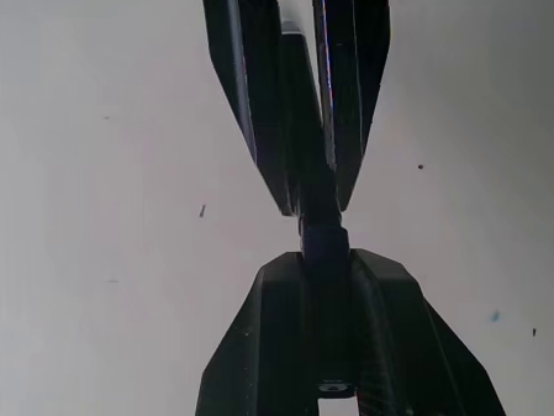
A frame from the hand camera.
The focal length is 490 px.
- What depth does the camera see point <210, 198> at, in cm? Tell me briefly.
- Approximately 18.5cm.
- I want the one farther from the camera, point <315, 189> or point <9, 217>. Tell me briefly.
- Point <9, 217> is more distant.
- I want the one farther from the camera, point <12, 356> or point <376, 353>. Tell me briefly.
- Point <12, 356> is farther.
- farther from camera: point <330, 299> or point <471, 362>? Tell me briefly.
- That would be point <330, 299>.
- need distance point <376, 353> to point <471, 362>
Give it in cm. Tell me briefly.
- 1.3cm or so.
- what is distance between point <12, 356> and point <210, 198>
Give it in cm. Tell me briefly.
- Around 9.8cm, point to point.
